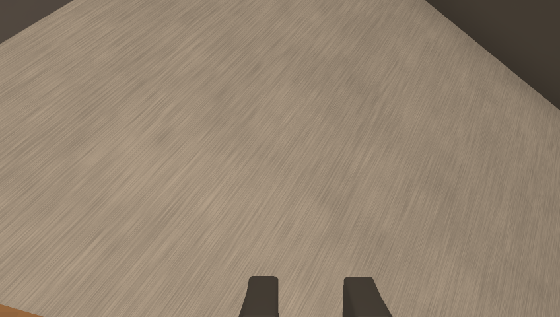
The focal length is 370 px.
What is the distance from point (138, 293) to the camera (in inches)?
8.49

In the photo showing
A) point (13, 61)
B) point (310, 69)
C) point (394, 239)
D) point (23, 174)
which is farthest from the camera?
point (310, 69)

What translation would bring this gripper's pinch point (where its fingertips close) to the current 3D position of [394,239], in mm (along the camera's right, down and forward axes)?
(80, 10, 152)

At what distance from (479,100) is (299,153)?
0.802 feet

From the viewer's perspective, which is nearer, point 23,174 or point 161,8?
point 23,174

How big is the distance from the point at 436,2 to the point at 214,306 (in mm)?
423

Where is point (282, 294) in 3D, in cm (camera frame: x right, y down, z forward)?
(0.2, 9.1, 24.6)

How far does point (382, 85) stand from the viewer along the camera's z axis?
361 mm

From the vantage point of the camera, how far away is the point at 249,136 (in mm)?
285

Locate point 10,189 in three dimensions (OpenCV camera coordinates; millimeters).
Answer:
(-156, 18, 213)

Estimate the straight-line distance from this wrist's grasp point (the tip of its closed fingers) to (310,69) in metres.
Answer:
0.236

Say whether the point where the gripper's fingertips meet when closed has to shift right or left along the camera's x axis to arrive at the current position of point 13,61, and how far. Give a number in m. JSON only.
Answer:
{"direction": "left", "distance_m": 0.188}

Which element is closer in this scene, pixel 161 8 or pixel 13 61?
pixel 13 61

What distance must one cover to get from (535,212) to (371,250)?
207 millimetres

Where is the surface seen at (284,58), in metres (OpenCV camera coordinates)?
(0.004, -0.090, 0.329)

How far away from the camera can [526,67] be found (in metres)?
0.445

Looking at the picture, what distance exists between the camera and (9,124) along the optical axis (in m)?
0.226

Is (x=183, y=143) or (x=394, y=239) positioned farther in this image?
(x=394, y=239)

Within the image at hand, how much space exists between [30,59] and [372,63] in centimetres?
28.9

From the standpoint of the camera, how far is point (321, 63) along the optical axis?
1.126 ft

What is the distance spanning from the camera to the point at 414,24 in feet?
1.382

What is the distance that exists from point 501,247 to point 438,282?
0.285 feet

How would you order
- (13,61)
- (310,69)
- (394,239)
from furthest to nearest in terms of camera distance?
1. (310,69)
2. (394,239)
3. (13,61)

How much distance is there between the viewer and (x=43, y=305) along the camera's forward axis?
19.8 cm

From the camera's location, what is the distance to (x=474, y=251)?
32.1cm

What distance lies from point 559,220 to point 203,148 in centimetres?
36.8
